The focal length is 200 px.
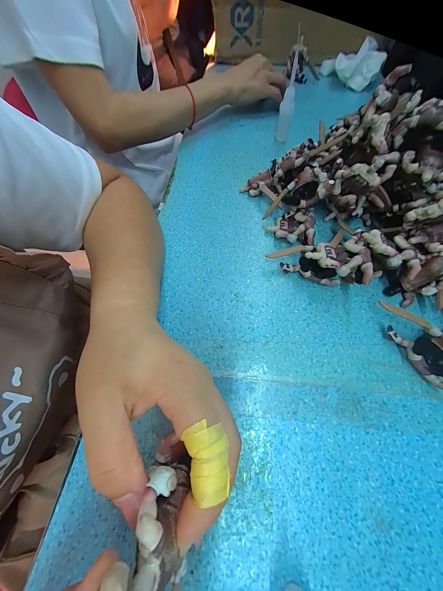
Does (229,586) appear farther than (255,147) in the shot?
No

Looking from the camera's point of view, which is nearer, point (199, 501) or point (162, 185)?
point (199, 501)

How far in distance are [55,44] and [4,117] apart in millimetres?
177

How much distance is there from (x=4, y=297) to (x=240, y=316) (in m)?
0.203

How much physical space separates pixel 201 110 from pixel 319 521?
21.37 inches

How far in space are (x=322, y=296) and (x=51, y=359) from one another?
0.927ft

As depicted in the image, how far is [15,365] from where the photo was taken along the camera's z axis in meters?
0.154

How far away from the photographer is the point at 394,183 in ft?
0.761

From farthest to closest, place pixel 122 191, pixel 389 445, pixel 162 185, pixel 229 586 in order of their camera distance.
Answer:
pixel 162 185
pixel 122 191
pixel 389 445
pixel 229 586

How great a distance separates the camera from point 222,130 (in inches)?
14.84

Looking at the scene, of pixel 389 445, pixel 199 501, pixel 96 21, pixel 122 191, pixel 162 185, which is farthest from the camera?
pixel 162 185

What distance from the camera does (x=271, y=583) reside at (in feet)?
0.464

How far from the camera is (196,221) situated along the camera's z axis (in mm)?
288

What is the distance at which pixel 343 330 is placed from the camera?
213mm

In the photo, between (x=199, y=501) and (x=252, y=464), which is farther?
(x=252, y=464)

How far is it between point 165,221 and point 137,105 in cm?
17.1

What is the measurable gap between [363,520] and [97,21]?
2.004 feet

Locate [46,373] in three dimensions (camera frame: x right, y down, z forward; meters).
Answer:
(-0.156, 0.069, 0.179)

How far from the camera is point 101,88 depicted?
0.265 m

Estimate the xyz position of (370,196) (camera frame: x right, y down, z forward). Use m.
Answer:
(0.172, -0.114, 0.233)

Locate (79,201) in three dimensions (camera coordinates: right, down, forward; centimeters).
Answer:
(-14.1, -9.4, 20.0)

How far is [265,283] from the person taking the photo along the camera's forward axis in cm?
24.1

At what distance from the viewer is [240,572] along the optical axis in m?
0.144
